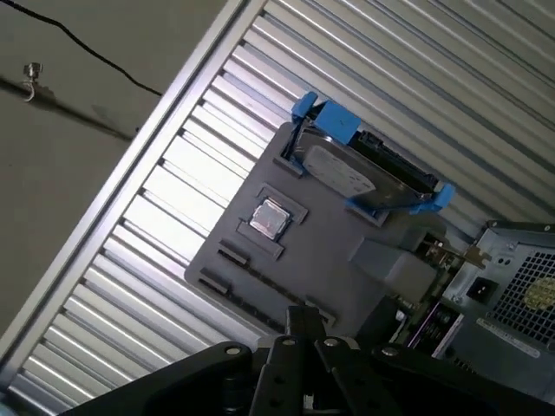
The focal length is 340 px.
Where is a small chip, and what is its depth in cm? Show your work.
Position in the image: (270, 218)
Endpoints: (255, 209), (283, 228)
Apparent size = sqrt((283 - 255)^2 + (228 - 209)^2) = 34 px
Actual size ≈ 3.5 cm
Distance from the camera = focal length * actual size / apparent size = 340 * 3.5 / 34 = 35.0 cm
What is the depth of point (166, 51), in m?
1.09
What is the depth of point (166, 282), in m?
0.38
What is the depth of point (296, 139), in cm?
28.1
